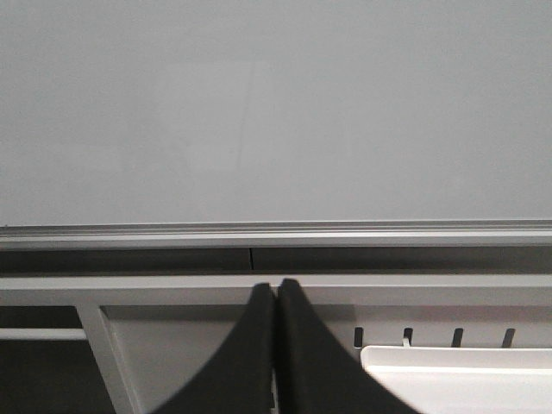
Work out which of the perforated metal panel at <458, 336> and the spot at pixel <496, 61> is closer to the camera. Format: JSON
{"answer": "spot at pixel <496, 61>"}
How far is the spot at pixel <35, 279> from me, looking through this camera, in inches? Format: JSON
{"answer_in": 13.8}
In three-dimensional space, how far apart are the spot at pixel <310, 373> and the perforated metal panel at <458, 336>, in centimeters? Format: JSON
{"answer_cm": 33.5}
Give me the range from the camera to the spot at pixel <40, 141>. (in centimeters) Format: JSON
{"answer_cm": 28.5}
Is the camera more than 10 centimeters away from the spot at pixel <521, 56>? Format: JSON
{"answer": true}
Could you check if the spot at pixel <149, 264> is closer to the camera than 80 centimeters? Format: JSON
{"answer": true}
